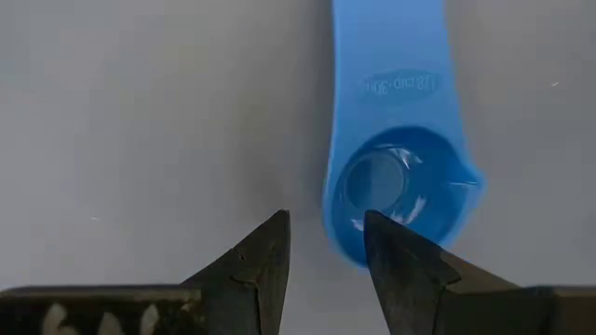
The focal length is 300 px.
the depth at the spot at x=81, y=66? 9.0 cm
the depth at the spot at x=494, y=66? 12.9 cm
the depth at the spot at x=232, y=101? 10.4 cm
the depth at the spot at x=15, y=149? 9.1 cm
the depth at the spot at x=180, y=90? 9.9 cm
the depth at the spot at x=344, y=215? 11.3 cm
